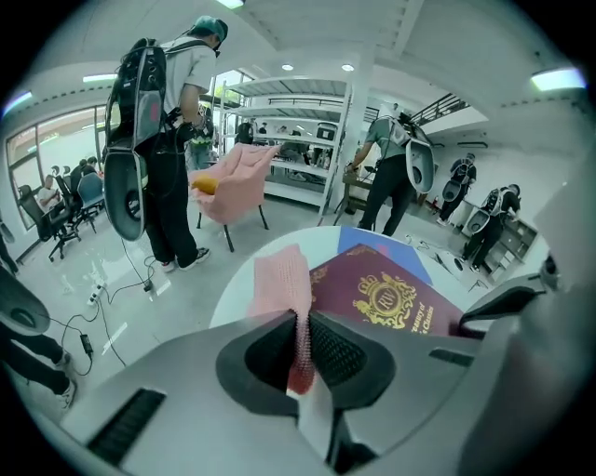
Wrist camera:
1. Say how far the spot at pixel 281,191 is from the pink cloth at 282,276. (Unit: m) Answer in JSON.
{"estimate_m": 2.22}
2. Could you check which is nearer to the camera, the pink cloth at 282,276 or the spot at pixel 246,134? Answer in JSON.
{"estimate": "pink cloth at 282,276"}
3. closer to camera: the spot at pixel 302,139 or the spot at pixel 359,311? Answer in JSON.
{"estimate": "spot at pixel 359,311"}
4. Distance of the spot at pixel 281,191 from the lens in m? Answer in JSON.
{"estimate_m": 2.16}
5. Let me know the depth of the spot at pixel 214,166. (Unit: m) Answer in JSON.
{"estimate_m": 1.21}
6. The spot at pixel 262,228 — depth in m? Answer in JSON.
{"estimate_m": 1.55}
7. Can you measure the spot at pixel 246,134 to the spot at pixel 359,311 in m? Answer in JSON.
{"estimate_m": 2.13}
